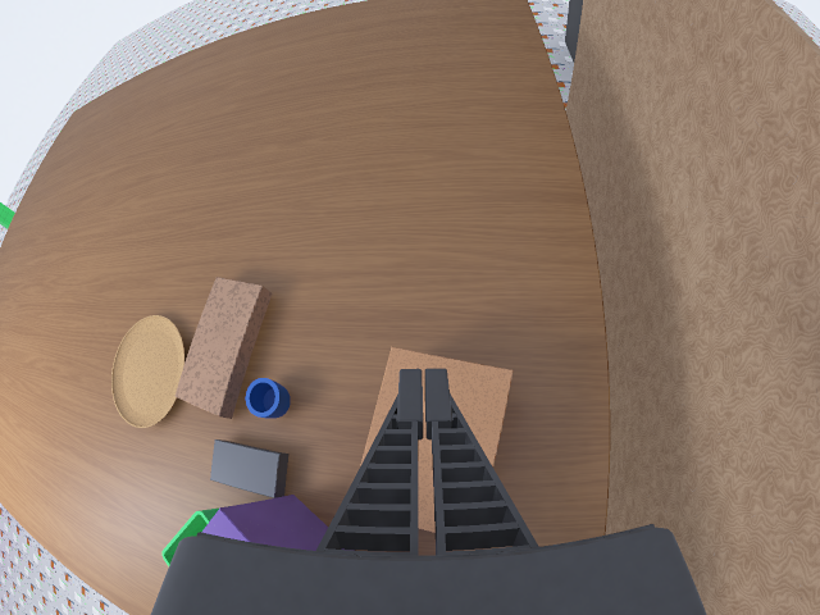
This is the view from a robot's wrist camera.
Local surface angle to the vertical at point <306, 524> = 0°
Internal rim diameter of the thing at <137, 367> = 0.142 metres
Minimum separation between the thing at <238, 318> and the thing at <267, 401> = 0.027 metres
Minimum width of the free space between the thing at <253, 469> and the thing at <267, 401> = 0.031 metres
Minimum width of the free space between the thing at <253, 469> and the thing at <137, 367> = 0.081 metres
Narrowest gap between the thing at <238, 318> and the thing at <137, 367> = 0.008 metres
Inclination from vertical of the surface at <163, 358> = 90°
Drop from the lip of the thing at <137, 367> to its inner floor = 0.008 metres
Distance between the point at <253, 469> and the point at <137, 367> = 0.235 metres
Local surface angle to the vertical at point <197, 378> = 90°
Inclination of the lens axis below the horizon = 67°
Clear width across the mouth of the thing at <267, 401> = 0.029 metres
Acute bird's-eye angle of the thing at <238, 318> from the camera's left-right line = 76°
